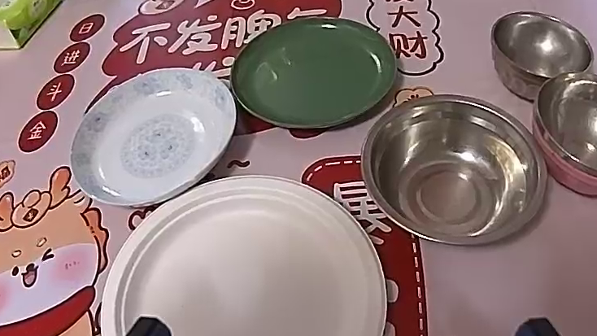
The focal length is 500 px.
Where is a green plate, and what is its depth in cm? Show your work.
Pixel: (311, 71)
Opposite edges: (230, 73), (398, 73)
Span in the image = 398 − 230 = 168 px
Actual span ≈ 18.1 cm
Distance from the camera = focal length × actual span / span in the image = 500 × 18.1 / 168 = 53.9 cm
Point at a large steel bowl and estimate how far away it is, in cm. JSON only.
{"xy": [455, 168], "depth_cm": 45.2}
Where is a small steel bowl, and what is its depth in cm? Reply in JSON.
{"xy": [541, 51], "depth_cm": 49.3}
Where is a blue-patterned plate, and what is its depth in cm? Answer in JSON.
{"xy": [153, 135], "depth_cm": 49.0}
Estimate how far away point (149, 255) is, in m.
0.408
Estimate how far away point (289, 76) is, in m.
0.531
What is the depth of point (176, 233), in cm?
41.9
